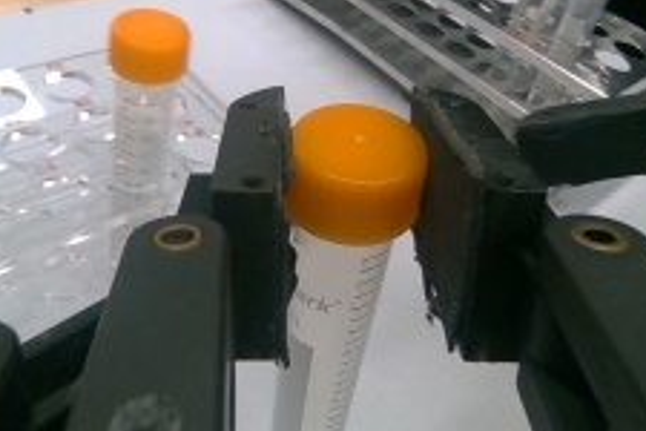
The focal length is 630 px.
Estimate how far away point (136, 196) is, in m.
0.188
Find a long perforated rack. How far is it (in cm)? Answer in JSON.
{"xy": [417, 33], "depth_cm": 36.7}
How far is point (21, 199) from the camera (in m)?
0.176
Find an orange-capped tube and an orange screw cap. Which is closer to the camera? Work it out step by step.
Orange-capped tube: pixel (357, 147), depth ≈ 9.2 cm
Orange screw cap: pixel (150, 35), depth ≈ 16.0 cm
Comparison: 9.2 < 16.0
Answer: orange-capped tube
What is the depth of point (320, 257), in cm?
9.5
